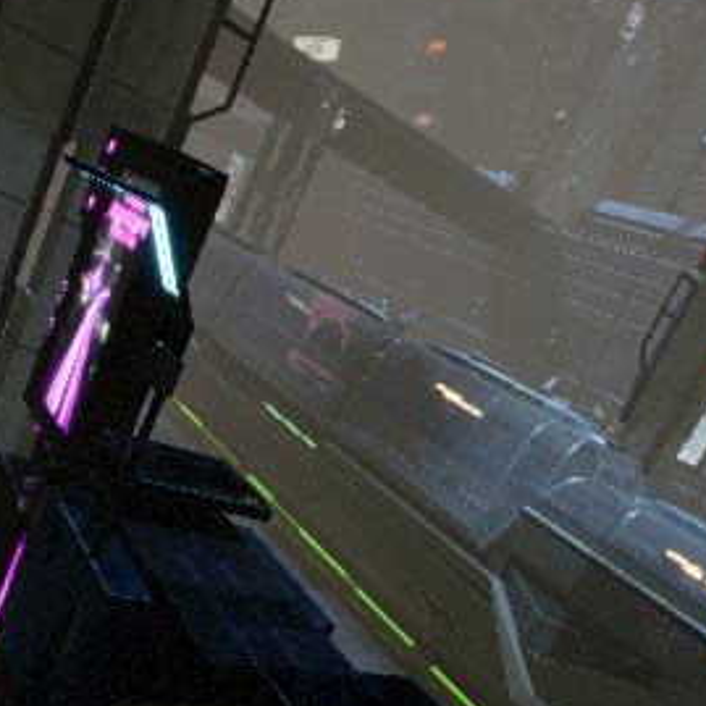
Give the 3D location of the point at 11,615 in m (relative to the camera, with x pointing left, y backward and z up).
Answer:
(2.53, -6.17, -1.99)

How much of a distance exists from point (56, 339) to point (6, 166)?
2644mm

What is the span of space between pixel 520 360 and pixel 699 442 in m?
10.9

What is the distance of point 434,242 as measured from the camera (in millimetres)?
49253

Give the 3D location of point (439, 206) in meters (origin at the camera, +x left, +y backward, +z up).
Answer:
(-4.12, -40.45, 6.37)

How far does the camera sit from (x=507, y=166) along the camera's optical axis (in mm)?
63954

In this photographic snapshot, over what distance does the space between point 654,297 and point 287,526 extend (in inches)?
831

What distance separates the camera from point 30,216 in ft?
39.1

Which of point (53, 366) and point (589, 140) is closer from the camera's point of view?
point (53, 366)

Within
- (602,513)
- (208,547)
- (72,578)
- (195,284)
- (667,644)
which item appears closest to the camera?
(72,578)

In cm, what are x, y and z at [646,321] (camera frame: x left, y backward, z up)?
(-1256, -3582, 110)

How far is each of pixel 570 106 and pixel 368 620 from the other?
54917 millimetres

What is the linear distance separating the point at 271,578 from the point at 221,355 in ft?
68.2

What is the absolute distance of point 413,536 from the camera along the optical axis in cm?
1719

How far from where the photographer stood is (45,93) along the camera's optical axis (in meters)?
11.1

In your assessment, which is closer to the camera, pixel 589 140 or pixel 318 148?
pixel 318 148

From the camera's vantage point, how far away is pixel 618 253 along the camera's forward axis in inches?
1511

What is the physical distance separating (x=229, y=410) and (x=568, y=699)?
48.3 ft

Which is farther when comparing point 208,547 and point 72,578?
point 208,547

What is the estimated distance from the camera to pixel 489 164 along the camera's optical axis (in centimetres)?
6814

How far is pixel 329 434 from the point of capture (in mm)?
20979

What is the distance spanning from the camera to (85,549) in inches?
215

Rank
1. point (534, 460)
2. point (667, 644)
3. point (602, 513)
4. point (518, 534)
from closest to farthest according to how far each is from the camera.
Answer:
point (667, 644)
point (518, 534)
point (534, 460)
point (602, 513)
